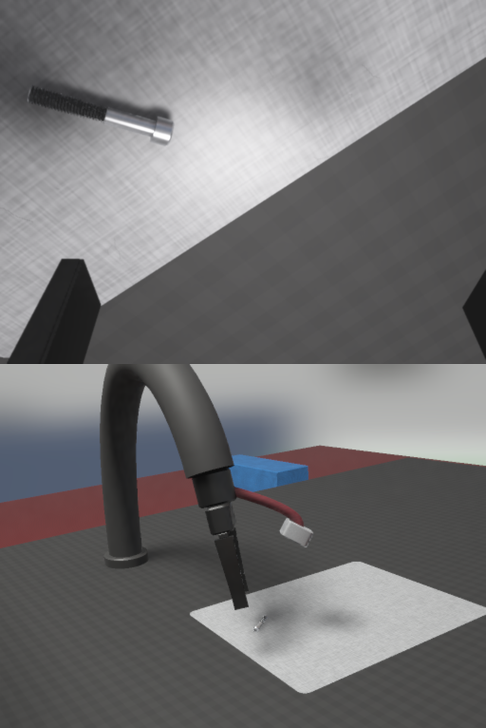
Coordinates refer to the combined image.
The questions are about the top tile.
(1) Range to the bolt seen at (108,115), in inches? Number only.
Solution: 5.3
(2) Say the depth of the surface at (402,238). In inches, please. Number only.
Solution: 7.7
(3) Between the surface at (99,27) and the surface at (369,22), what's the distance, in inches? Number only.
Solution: 3.5
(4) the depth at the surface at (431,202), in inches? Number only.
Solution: 7.4
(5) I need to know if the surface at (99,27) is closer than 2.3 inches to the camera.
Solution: no
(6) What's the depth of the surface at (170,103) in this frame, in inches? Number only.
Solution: 5.6
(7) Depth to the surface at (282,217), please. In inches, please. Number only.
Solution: 6.9
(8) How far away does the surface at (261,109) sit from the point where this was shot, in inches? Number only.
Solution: 5.9
